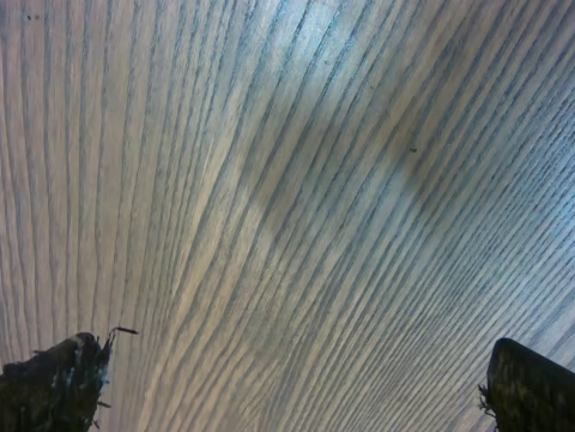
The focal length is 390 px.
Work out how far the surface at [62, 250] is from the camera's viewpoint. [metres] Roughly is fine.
0.22
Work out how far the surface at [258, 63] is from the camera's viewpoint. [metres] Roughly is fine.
0.15
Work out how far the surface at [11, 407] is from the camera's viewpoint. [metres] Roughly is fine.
0.07
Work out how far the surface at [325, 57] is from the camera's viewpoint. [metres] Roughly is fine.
0.14
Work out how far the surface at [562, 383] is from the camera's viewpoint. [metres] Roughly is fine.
0.07
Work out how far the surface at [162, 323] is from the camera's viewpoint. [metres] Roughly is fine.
0.23
